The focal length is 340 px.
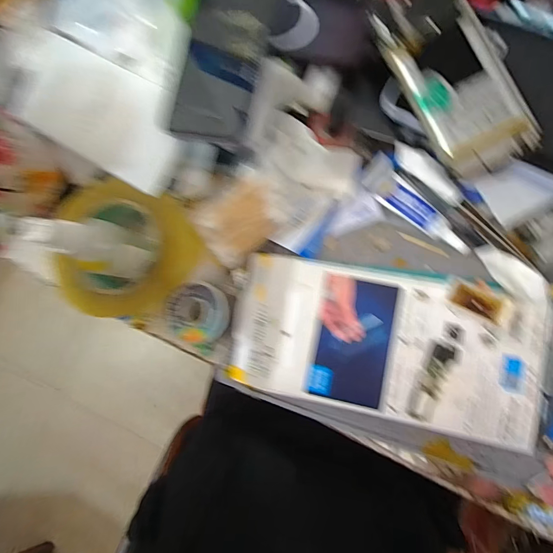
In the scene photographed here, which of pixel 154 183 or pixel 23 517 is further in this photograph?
pixel 23 517

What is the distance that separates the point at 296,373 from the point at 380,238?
14.1 centimetres

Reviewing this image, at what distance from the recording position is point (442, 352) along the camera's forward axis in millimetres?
277

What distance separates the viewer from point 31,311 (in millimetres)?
1213

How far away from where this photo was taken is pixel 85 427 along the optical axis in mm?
1342

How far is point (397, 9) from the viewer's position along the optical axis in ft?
0.893

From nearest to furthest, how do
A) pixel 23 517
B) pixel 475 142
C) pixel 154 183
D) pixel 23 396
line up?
pixel 475 142 < pixel 154 183 < pixel 23 517 < pixel 23 396

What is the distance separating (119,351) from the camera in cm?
140.1

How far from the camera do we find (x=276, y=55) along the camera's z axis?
0.929ft

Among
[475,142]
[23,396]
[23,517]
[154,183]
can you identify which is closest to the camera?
[475,142]

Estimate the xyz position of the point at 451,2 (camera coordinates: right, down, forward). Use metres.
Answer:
(0.137, -0.215, 0.268)

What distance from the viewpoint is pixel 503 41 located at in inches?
10.64

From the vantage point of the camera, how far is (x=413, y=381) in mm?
278

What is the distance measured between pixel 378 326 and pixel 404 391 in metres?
0.056

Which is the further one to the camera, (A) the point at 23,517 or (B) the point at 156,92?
(A) the point at 23,517

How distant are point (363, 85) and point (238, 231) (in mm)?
187

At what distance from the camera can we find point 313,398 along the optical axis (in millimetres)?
292

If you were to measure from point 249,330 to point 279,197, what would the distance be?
121 mm

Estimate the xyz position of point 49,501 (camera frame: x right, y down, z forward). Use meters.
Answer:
(-0.800, 0.796, 1.205)

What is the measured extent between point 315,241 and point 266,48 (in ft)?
0.535

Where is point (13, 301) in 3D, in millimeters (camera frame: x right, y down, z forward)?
(-898, 87, 1166)

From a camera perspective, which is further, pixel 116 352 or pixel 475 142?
pixel 116 352

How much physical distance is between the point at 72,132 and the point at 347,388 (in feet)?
1.093
